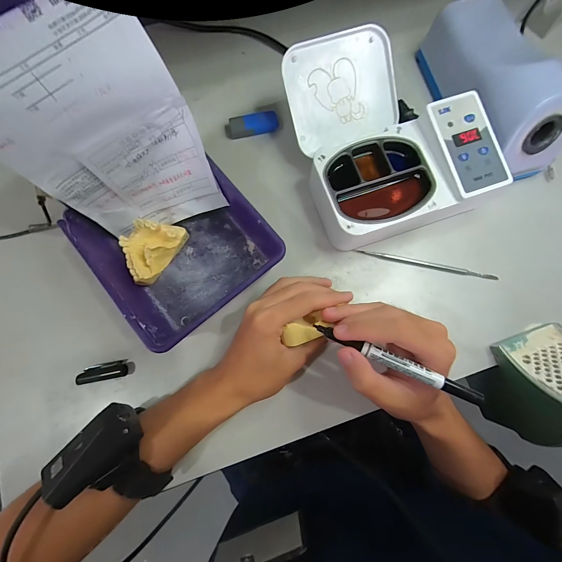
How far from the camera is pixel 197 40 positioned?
0.39 metres

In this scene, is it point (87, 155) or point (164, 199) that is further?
point (164, 199)

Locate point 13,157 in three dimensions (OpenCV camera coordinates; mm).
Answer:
(-209, -96, 220)

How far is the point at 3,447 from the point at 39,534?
129 millimetres

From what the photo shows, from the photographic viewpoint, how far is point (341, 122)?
32.8 centimetres

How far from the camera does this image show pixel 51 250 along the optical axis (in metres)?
0.32

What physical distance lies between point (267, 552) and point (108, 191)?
0.39m

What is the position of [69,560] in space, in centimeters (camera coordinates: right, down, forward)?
(-17.3, 22.8, 22.9)

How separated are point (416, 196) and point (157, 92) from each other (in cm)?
26.6

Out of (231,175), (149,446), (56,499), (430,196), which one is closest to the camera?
(56,499)

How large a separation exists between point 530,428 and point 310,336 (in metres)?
0.26

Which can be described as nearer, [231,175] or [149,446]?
[149,446]

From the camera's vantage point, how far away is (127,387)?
0.30 meters

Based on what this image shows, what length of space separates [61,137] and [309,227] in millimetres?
246

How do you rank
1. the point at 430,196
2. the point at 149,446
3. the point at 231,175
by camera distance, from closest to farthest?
1. the point at 149,446
2. the point at 430,196
3. the point at 231,175

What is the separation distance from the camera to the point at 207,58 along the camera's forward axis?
38.1cm

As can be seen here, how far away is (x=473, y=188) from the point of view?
289 mm

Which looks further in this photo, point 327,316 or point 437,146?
point 437,146

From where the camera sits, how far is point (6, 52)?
0.603 ft

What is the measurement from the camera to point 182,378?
1.006 feet

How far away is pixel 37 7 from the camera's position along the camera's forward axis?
0.599 ft

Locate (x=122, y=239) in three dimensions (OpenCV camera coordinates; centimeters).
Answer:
(-16.9, -4.4, 30.0)

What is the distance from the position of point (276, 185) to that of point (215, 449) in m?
0.31
